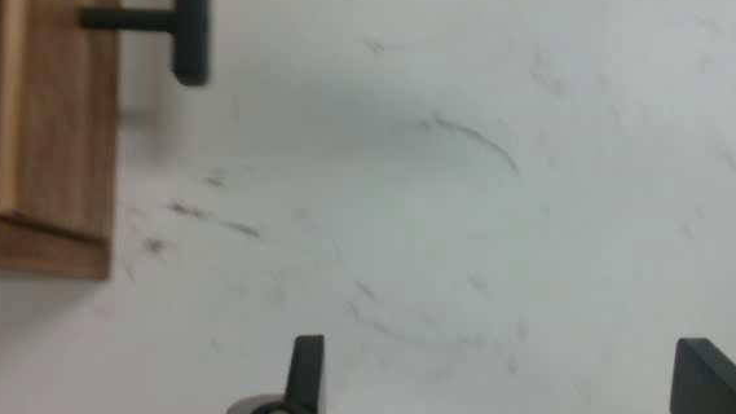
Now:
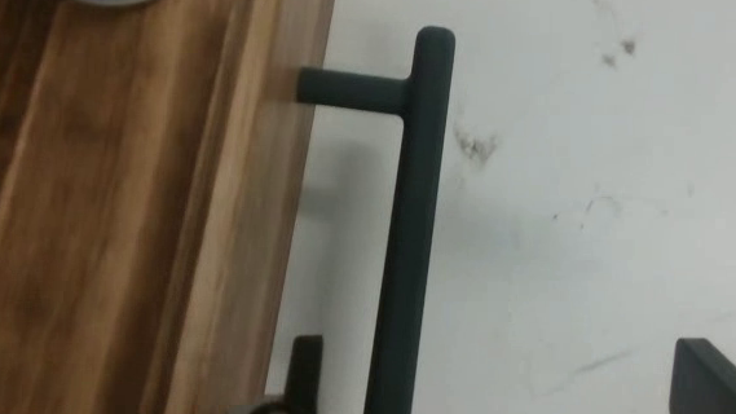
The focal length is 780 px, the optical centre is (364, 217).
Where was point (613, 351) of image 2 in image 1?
out of view
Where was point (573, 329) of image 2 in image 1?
out of view
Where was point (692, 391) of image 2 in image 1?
on the gripper
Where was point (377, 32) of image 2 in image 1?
out of view
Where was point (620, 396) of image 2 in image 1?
[394, 12]
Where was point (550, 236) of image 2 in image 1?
out of view
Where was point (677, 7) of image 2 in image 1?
out of view
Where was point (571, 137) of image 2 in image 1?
out of view
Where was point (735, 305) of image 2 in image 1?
out of view
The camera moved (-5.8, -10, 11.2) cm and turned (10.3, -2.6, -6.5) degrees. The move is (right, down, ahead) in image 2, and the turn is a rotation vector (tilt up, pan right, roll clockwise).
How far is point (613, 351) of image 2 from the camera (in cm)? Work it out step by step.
Same point in image 1: out of view, so can't triangulate
Depth by eye ~ 31.7 cm
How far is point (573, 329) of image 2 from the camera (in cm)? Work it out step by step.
Same point in image 1: out of view, so can't triangulate
Depth by eye ~ 32.1 cm
